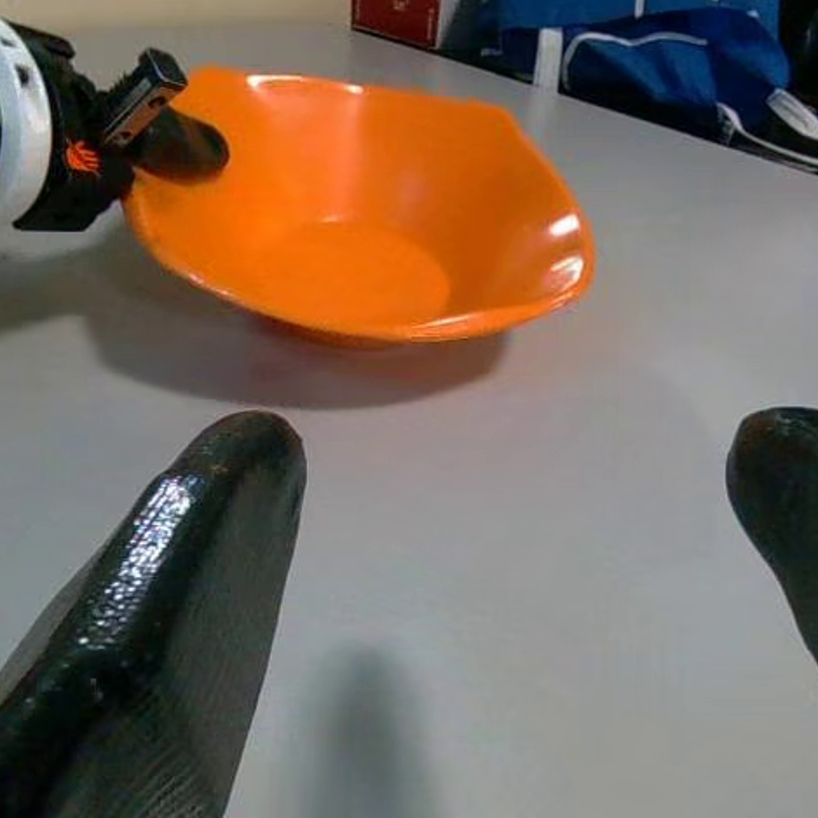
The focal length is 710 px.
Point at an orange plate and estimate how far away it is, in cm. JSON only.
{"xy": [372, 215], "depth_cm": 37.0}
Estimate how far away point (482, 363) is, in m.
0.296
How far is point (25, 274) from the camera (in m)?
0.307
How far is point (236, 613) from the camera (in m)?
0.072
